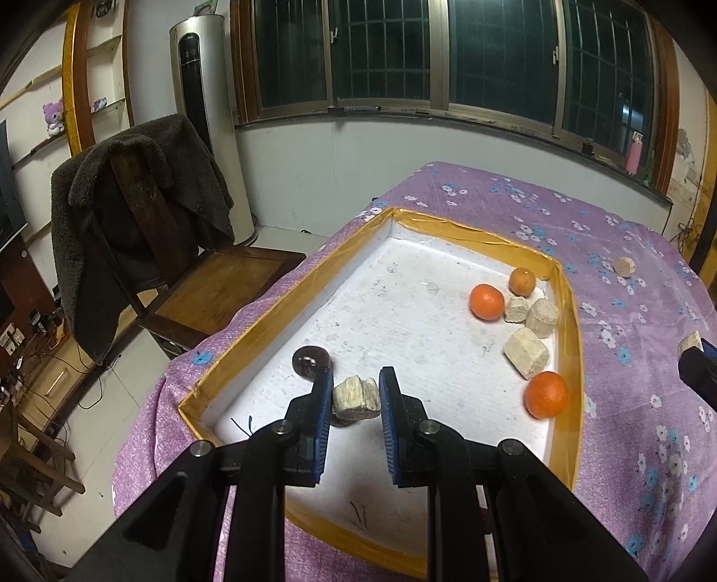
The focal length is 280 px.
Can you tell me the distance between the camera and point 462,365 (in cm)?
20.2

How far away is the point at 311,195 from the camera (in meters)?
1.67

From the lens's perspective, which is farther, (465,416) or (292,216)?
(292,216)

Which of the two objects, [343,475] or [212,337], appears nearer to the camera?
[343,475]

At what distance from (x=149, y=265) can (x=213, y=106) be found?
1183 mm

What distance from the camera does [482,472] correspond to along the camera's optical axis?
0.209 feet

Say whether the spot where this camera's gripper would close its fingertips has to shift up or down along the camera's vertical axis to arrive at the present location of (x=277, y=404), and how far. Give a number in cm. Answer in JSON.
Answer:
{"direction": "down", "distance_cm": 3.6}

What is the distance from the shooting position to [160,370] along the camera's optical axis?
1061 millimetres

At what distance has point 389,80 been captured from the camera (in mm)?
1186

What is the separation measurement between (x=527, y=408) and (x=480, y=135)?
51.32 inches

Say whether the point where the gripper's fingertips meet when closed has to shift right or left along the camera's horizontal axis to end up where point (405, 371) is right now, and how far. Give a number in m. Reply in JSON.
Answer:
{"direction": "right", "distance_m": 0.037}

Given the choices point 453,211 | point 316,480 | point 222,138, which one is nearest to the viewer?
point 316,480

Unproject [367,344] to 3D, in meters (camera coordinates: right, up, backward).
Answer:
(0.009, -0.033, -0.218)

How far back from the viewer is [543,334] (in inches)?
8.34

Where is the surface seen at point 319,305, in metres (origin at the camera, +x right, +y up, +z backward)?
(-0.032, -0.002, -0.245)

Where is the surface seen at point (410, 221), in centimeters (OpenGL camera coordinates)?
(6.5, 9.8, -31.9)

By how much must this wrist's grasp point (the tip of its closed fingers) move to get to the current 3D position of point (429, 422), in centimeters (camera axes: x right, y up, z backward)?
(2.3, -0.3, 5.1)

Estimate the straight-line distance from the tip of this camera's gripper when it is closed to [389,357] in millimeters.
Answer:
83

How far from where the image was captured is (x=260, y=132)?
1.49 m

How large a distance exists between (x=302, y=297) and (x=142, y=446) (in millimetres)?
171

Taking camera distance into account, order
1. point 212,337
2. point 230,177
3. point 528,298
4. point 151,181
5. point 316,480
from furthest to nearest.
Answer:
1. point 230,177
2. point 151,181
3. point 528,298
4. point 212,337
5. point 316,480

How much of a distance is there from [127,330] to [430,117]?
6.308ft

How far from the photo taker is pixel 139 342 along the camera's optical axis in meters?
1.18

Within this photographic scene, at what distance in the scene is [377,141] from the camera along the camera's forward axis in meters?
1.27

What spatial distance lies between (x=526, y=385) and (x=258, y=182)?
2.03m

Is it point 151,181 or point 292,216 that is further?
point 292,216

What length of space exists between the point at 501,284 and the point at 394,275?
0.12 metres
